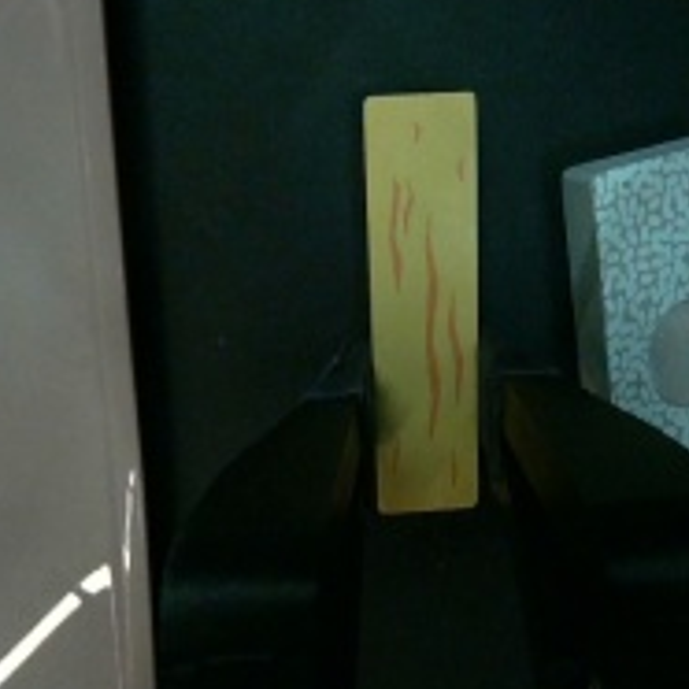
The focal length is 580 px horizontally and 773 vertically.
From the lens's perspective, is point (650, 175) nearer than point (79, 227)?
Yes

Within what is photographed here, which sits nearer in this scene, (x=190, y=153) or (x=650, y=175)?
(x=650, y=175)

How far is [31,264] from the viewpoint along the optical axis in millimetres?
147

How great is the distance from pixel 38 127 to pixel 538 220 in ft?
0.396

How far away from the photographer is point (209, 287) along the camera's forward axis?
14.5 centimetres

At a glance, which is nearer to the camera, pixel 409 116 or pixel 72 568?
pixel 409 116

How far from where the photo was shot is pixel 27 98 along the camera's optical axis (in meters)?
0.141

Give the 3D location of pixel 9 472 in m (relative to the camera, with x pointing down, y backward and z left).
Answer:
(0.024, -0.155, 0.084)

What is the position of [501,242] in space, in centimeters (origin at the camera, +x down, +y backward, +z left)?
(-1.9, -13.8, -3.8)

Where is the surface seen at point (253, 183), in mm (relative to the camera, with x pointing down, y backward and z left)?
(-29, -142, 22)

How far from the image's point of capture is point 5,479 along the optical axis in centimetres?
15.5

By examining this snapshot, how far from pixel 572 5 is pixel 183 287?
0.107 meters

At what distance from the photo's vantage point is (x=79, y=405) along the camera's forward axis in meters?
0.151

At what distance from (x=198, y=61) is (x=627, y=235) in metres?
0.102

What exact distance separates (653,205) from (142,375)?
0.404ft

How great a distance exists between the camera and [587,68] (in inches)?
5.21

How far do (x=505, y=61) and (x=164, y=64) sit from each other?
0.266 ft

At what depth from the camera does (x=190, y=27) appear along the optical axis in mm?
137

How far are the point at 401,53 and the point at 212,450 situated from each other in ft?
0.283

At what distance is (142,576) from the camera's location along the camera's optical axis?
14.9cm

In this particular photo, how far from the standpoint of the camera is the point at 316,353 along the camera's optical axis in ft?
0.476
